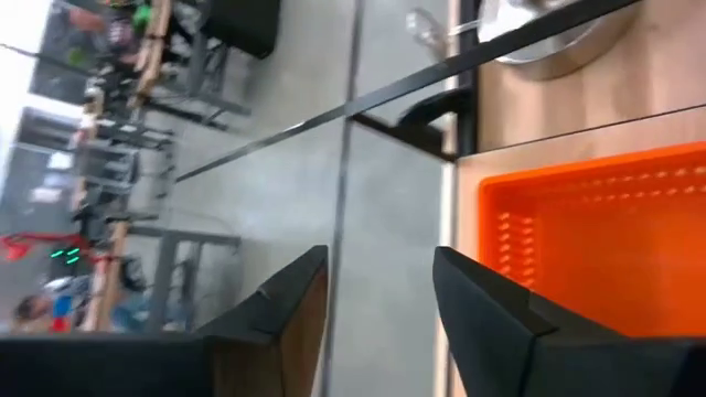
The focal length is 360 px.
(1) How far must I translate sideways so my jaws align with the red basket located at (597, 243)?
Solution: For the red basket located at (597, 243): 149 mm to the right.
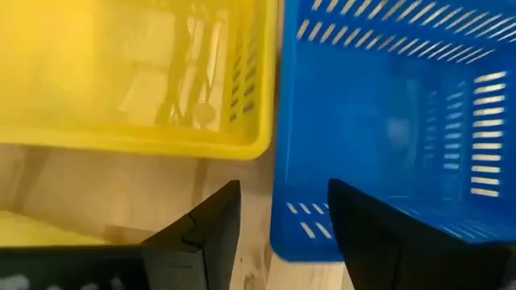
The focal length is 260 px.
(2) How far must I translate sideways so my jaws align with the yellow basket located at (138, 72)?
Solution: For the yellow basket located at (138, 72): 74 mm to the left.
